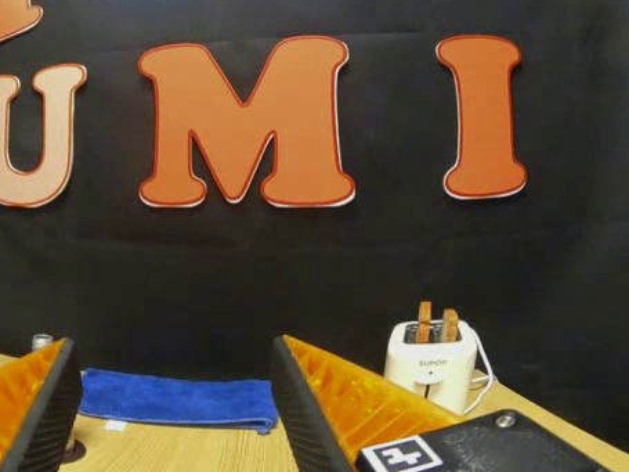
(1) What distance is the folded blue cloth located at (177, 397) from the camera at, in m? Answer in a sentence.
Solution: From where the picture was taken, the folded blue cloth located at (177, 397) is about 0.660 m away.
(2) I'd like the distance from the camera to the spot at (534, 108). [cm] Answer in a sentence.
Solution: The camera is separated from the spot at (534, 108) by 66.8 cm.
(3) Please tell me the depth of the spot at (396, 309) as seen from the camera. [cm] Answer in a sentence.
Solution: The spot at (396, 309) sits 72.0 cm from the camera.
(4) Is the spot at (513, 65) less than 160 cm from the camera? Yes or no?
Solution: yes
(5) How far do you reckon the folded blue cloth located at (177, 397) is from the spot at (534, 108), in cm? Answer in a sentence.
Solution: Going straight from the folded blue cloth located at (177, 397) to the spot at (534, 108) covers 79.3 cm.
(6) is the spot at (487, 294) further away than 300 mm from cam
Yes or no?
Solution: yes
